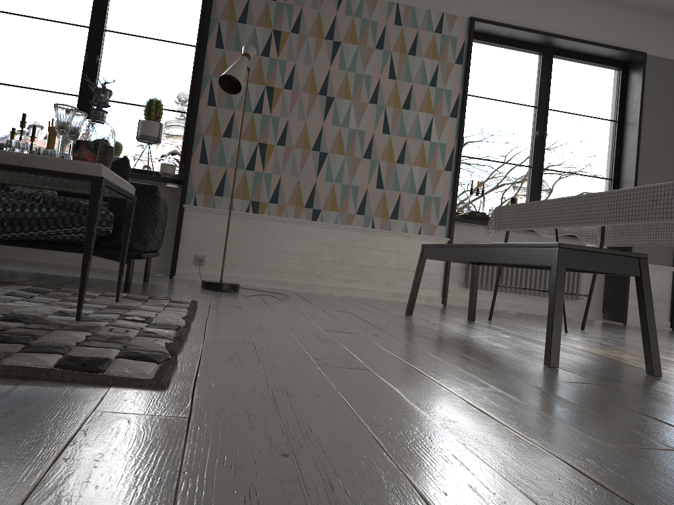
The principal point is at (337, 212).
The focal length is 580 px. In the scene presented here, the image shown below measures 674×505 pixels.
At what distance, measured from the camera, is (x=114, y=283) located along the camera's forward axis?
3541mm

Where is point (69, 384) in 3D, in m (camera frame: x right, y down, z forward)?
(-0.51, 0.33, 1.12)

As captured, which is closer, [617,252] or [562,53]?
[617,252]

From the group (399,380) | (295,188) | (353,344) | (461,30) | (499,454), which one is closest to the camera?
(499,454)

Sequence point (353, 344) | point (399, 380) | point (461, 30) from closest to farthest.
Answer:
point (399, 380)
point (353, 344)
point (461, 30)

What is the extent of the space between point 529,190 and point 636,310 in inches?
59.0

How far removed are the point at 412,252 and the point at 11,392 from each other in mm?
4229

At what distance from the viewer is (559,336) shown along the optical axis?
212 centimetres

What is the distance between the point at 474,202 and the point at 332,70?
3460cm

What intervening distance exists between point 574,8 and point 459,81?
1.40m

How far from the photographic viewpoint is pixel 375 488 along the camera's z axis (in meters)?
0.78

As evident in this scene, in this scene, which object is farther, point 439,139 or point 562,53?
point 562,53

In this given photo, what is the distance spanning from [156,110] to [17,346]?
3.66 m

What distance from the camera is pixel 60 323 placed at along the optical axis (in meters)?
1.68

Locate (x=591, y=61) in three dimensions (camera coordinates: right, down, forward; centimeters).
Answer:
(251, -150, 575)

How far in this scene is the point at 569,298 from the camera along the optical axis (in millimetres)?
5556

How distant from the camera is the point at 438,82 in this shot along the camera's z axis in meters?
5.22

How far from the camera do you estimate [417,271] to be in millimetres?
3662

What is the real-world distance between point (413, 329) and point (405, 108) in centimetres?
274

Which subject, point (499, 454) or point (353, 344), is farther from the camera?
point (353, 344)

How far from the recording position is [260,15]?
4934 mm

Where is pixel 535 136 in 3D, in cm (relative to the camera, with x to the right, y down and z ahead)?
(190, -73, 558)

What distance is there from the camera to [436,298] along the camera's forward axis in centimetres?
508
